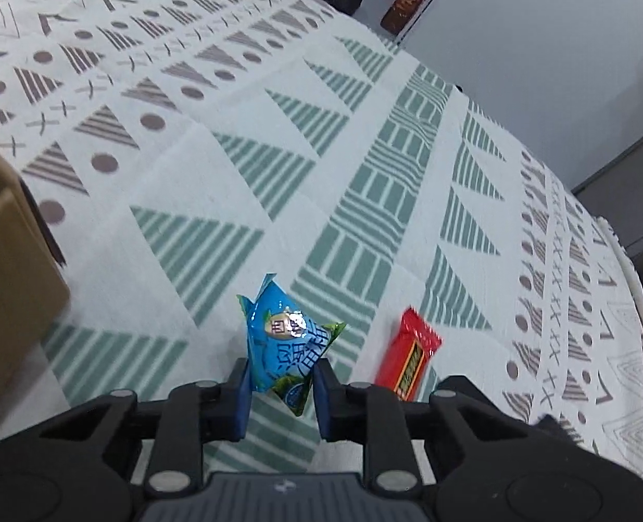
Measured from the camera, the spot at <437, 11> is 112.4 cm away.
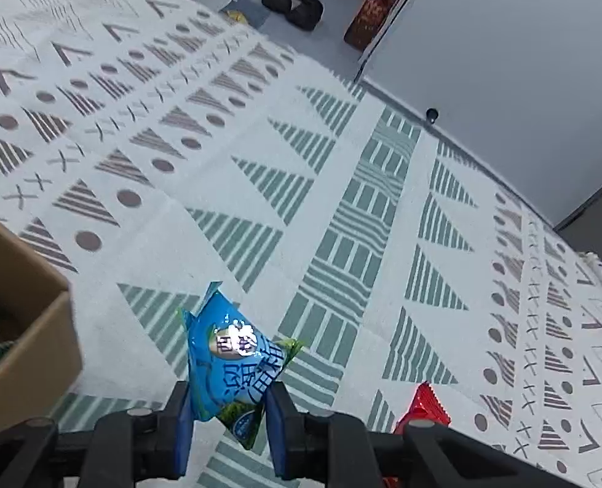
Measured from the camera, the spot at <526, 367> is 39.0 cm away.
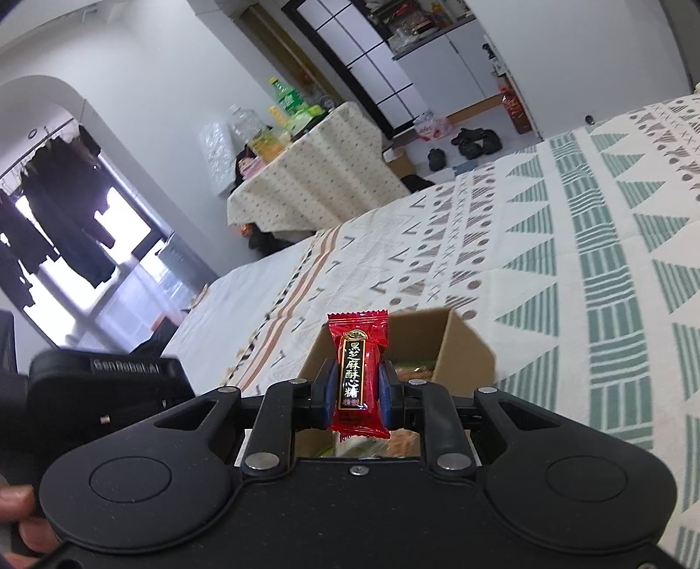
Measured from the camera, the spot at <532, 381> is 23.9 cm away.
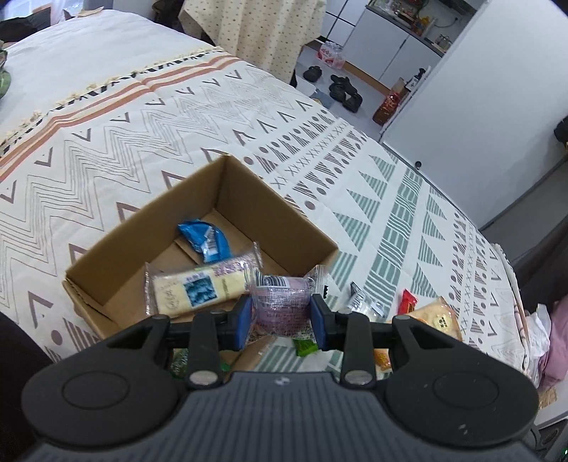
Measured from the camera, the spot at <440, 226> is 51.7 cm away.
